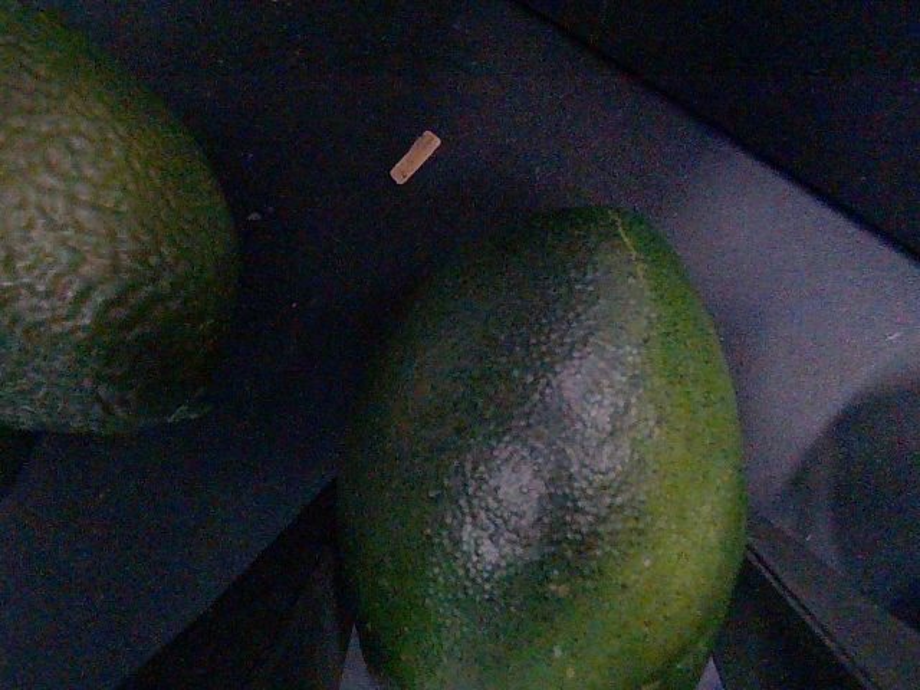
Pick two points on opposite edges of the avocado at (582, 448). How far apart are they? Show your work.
Physical size ≈ 4.9 cm
Endpoints: (350, 448), (741, 448)
Size in the image = 741 − 350 = 391 px
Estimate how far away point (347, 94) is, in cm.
11.8
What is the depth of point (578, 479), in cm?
6.3
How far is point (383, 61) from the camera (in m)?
0.12
